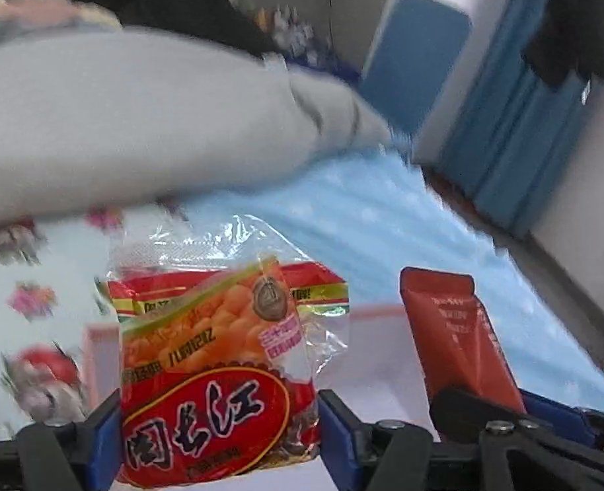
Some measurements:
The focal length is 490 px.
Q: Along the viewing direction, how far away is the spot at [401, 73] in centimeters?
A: Estimated at 181.7 cm.
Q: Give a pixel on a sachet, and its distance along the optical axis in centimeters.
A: [456, 332], 18.9 cm
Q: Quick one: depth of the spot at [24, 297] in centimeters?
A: That's 48.0 cm.
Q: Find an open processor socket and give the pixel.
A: No open processor socket in view, so I can't say.
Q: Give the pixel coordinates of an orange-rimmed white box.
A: [378, 310]
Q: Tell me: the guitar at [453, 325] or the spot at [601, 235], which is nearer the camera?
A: I don't see the guitar anywhere in the frame.
